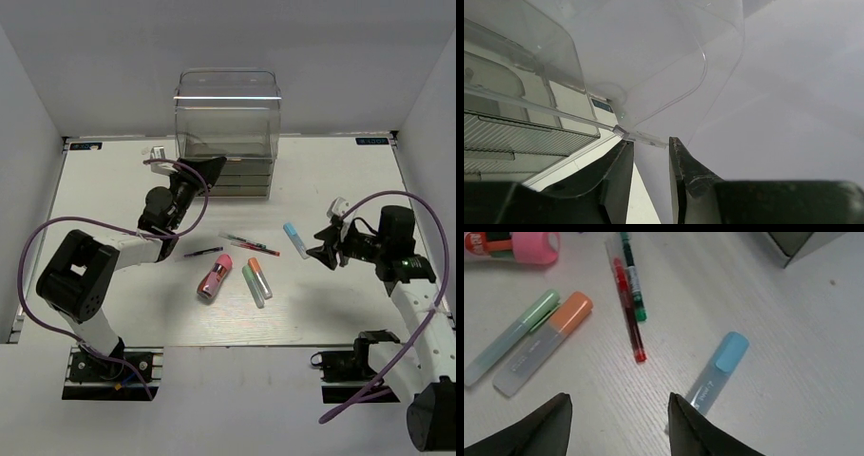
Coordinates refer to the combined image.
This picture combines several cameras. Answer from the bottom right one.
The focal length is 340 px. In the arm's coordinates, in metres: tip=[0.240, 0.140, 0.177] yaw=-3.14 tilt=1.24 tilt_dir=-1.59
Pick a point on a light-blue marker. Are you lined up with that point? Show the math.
Light-blue marker: pixel (716, 369)
Where the gripper would land if it went straight down: (612, 445)
Offset right in the image ≈ 0.094 m
Offset up in the image ≈ 0.070 m
Image right, in the arm's axes = (cos(yaw), sin(yaw)) = (cos(-3.14), sin(-3.14)) = (-1.000, -0.002)
Image up, in the arm's axes = (-sin(yaw), cos(yaw)) = (0.002, -1.000)
Move = offset right × image right + offset up × image up = 0.094 × (-1.000, -0.002) + 0.070 × (0.002, -1.000) = (-0.094, -0.070) m
Goal = tip + move = (0.240, 0.140) + (-0.094, -0.070) = (0.146, 0.070) m
Length of the move = √((-0.094)² + (-0.070)²) = 0.117 m
Lined up (within 0.02 m)? 0.117 ≥ 0.02, so no
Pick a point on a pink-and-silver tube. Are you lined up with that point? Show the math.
Pink-and-silver tube: pixel (486, 237)
Where the gripper would land if it went straight down: (612, 445)
Offset right in the image ≈ -0.125 m
Offset up in the image ≈ 0.183 m
Image right, in the arm's axes = (cos(yaw), sin(yaw)) = (cos(-3.14), sin(-3.14)) = (-1.000, -0.002)
Image up, in the arm's axes = (-sin(yaw), cos(yaw)) = (0.002, -1.000)
Move = offset right × image right + offset up × image up = -0.125 × (-1.000, -0.002) + 0.183 × (0.002, -1.000) = (0.125, -0.183) m
Goal = tip + move = (0.240, 0.140) + (0.125, -0.183) = (0.365, -0.043) m
Length of the move = √(0.125² + (-0.183)²) = 0.222 m
Lined up (within 0.02 m)? 0.222 ≥ 0.02, so no
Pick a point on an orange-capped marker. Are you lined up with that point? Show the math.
Orange-capped marker: pixel (542, 344)
Where the gripper would land if it went straight down: (612, 445)
Offset right in the image ≈ -0.068 m
Offset up in the image ≈ 0.088 m
Image right, in the arm's axes = (cos(yaw), sin(yaw)) = (cos(-3.14), sin(-3.14)) = (-1.000, -0.002)
Image up, in the arm's axes = (-sin(yaw), cos(yaw)) = (0.002, -1.000)
Move = offset right × image right + offset up × image up = -0.068 × (-1.000, -0.002) + 0.088 × (0.002, -1.000) = (0.068, -0.088) m
Goal = tip + move = (0.240, 0.140) + (0.068, -0.088) = (0.308, 0.052) m
Length of the move = √(0.068² + (-0.088)²) = 0.111 m
Lined up (within 0.02 m)? 0.111 ≥ 0.02, so no
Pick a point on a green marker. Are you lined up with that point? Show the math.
Green marker: pixel (512, 337)
Where the gripper would land if it went straight down: (612, 445)
Offset right in the image ≈ -0.096 m
Offset up in the image ≈ 0.095 m
Image right, in the arm's axes = (cos(yaw), sin(yaw)) = (cos(-3.14), sin(-3.14)) = (-1.000, -0.002)
Image up, in the arm's axes = (-sin(yaw), cos(yaw)) = (0.002, -1.000)
Move = offset right × image right + offset up × image up = -0.096 × (-1.000, -0.002) + 0.095 × (0.002, -1.000) = (0.096, -0.095) m
Goal = tip + move = (0.240, 0.140) + (0.096, -0.095) = (0.336, 0.045) m
Length of the move = √(0.096² + (-0.095)²) = 0.135 m
Lined up (within 0.02 m)? 0.135 ≥ 0.02, so no
